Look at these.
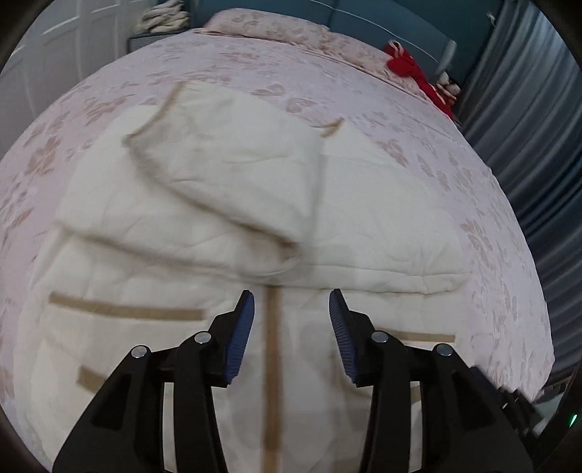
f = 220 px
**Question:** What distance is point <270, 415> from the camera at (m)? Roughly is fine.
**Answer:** About 0.12 m.

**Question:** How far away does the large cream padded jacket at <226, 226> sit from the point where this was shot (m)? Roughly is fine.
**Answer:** About 0.17 m.

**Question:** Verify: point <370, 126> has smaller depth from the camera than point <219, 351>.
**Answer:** No.

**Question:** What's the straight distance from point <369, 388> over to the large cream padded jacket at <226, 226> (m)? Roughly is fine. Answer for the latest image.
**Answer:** About 0.18 m.

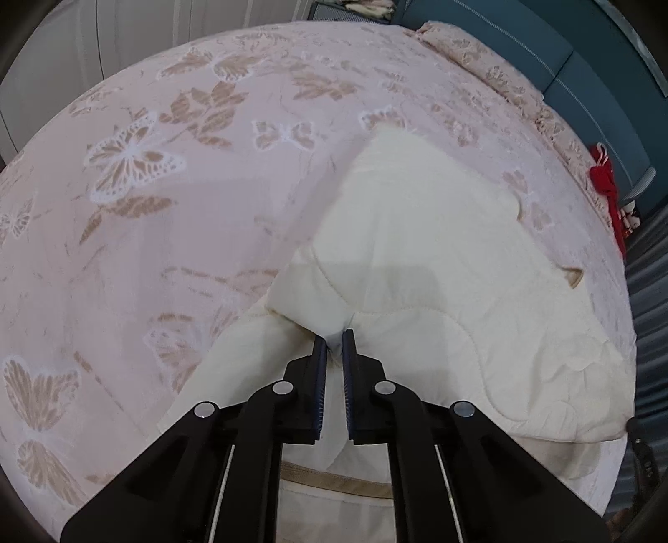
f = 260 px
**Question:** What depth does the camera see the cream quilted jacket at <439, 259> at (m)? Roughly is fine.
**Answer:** About 0.17 m.

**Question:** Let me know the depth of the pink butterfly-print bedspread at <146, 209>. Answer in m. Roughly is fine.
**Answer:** About 0.15 m.

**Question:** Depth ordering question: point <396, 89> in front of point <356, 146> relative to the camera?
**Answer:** No.

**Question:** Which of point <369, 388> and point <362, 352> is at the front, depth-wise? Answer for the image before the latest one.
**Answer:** Point <362, 352>.

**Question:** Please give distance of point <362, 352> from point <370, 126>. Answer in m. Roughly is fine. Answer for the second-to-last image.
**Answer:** About 0.52 m.

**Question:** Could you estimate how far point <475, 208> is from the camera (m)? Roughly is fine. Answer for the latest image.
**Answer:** About 0.21 m.

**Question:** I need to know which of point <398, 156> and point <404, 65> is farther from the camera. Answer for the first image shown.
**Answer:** Point <404, 65>.

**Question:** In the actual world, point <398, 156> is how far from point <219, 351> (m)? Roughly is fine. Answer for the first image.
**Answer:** About 0.48 m.

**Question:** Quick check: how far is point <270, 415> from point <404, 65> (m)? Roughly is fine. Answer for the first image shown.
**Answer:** About 1.56 m.

